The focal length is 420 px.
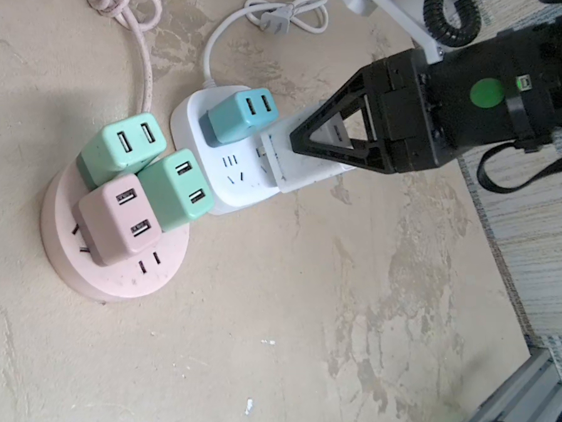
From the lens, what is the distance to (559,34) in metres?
0.255

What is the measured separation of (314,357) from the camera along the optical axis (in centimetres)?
40.6

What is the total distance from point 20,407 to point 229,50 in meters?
0.346

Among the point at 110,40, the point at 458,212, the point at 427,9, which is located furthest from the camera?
the point at 458,212

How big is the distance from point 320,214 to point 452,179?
1.073ft

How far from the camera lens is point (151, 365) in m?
0.287

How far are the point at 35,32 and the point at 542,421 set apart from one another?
0.742 meters

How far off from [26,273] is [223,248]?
16.3 cm

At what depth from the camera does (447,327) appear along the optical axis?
1.918 ft

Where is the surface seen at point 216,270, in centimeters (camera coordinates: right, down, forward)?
(-5.5, 4.5, 34.7)

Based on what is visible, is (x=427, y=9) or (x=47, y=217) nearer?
(x=47, y=217)

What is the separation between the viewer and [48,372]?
0.235 metres

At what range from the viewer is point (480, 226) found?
0.729m

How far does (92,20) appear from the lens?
0.310m

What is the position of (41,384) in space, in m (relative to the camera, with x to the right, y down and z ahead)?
(-0.142, 0.097, 0.231)

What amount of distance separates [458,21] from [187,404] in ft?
0.959

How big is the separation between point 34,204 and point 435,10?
0.898 ft

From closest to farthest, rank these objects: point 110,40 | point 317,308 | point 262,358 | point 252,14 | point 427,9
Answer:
point 427,9 → point 110,40 → point 262,358 → point 317,308 → point 252,14

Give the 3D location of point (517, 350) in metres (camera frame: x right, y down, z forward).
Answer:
(0.298, 0.170, 0.698)

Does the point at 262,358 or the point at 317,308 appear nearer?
the point at 262,358

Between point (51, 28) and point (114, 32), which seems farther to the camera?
point (114, 32)

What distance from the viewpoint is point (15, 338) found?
0.224 metres

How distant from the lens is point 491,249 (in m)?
0.767
